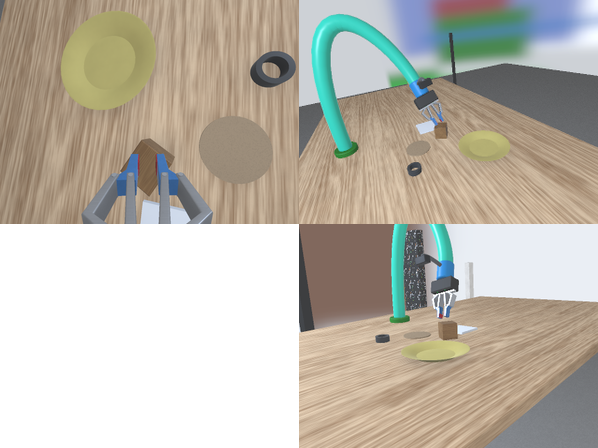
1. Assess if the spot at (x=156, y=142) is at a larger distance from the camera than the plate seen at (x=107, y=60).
Nope
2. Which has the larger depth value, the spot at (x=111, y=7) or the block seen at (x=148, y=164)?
The spot at (x=111, y=7)
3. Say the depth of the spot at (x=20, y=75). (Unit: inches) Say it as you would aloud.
Thirteen inches
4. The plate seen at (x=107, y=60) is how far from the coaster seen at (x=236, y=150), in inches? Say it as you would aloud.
Eleven inches
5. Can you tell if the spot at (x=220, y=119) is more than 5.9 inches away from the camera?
Yep
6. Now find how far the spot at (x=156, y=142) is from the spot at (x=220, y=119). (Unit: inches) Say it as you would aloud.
Four inches
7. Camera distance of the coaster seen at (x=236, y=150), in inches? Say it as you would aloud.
Eight inches
